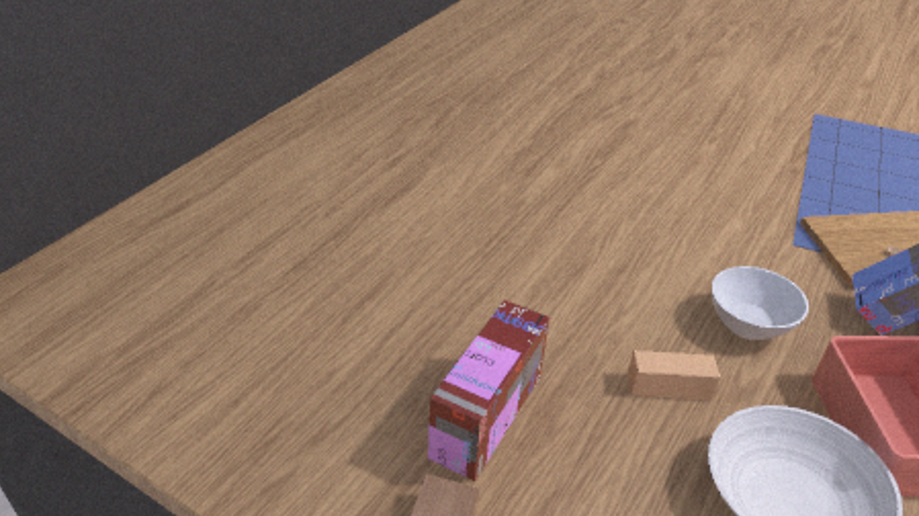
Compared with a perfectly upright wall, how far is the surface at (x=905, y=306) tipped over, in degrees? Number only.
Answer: 0
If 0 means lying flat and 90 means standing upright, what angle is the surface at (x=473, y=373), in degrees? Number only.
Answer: 0
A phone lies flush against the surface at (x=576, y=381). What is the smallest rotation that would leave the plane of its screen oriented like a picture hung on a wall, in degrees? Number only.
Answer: 90
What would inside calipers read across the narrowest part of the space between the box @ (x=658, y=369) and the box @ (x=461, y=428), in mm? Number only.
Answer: 78
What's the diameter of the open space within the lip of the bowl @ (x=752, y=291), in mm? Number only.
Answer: 80
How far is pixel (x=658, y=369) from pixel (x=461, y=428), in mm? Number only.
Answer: 193
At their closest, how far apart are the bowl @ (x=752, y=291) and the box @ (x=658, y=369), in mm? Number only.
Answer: 49
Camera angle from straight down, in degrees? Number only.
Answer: 51
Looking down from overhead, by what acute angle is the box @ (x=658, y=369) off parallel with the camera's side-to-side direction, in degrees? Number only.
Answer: 2
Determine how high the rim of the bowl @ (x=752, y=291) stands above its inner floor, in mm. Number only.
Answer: 31
